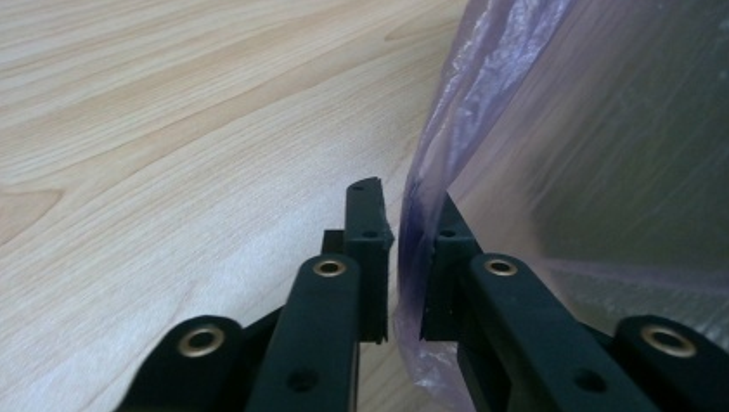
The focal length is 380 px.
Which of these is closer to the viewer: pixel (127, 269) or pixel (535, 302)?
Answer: pixel (535, 302)
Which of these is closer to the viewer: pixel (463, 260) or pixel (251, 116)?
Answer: pixel (463, 260)
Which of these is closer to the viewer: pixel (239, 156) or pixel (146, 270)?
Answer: pixel (146, 270)
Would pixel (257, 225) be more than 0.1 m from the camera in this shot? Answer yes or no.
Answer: Yes
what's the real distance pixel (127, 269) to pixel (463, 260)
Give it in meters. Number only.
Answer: 0.113
